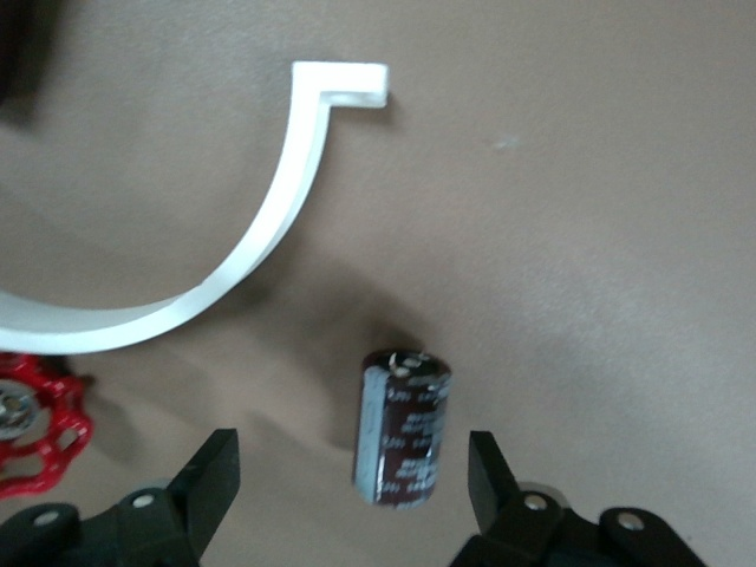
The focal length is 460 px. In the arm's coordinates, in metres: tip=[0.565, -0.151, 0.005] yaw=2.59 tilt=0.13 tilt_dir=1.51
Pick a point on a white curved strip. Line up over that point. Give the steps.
White curved strip: at (38, 327)
Going straight down, the gripper lands at: (353, 461)
Error right in the picture ≈ -0.097 m
Error up in the picture ≈ 0.055 m
Picture right, in the arm's axes = (cos(yaw), sin(yaw)) = (cos(2.59), sin(2.59)) = (-0.852, 0.524)
Picture up, in the arm's axes = (-sin(yaw), cos(yaw)) = (-0.524, -0.852)
Move = error right × picture right + error up × picture up = -0.097 × (-0.852, 0.524) + 0.055 × (-0.524, -0.852) = (0.054, -0.098) m
Target = tip + move = (0.565, -0.151) + (0.054, -0.098) = (0.619, -0.249) m
Length of the move = √(0.054² + (-0.098)²) = 0.112 m
Lined up before the move (within 0.02 m)? 0.112 ≥ 0.02, so no
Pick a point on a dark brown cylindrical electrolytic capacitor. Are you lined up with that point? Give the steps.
Dark brown cylindrical electrolytic capacitor: at (405, 383)
Going straight down, the gripper lands at: (353, 461)
Error right in the picture ≈ 0.018 m
Error up in the picture ≈ 0.036 m
Picture right, in the arm's axes = (cos(yaw), sin(yaw)) = (cos(2.59), sin(2.59)) = (-0.852, 0.524)
Picture up, in the arm's axes = (-sin(yaw), cos(yaw)) = (-0.524, -0.852)
Move = error right × picture right + error up × picture up = 0.018 × (-0.852, 0.524) + 0.036 × (-0.524, -0.852) = (-0.034, -0.021) m
Target = tip + move = (0.565, -0.151) + (-0.034, -0.021) = (0.531, -0.172) m
Length of the move = √((-0.034)² + (-0.021)²) = 0.040 m
Lined up (within 0.02 m)? 0.040 ≥ 0.02, so no
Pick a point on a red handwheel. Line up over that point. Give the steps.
Red handwheel: at (38, 395)
Going straight down, the gripper lands at: (353, 461)
Error right in the picture ≈ -0.103 m
Error up in the picture ≈ 0.032 m
Picture right, in the arm's axes = (cos(yaw), sin(yaw)) = (cos(2.59), sin(2.59)) = (-0.852, 0.524)
Picture up, in the arm's axes = (-sin(yaw), cos(yaw)) = (-0.524, -0.852)
Move = error right × picture right + error up × picture up = -0.103 × (-0.852, 0.524) + 0.032 × (-0.524, -0.852) = (0.071, -0.081) m
Target = tip + move = (0.565, -0.151) + (0.071, -0.081) = (0.636, -0.232) m
Length of the move = √(0.071² + (-0.081)²) = 0.108 m
Lined up before the move (within 0.02 m)? 0.108 ≥ 0.02, so no
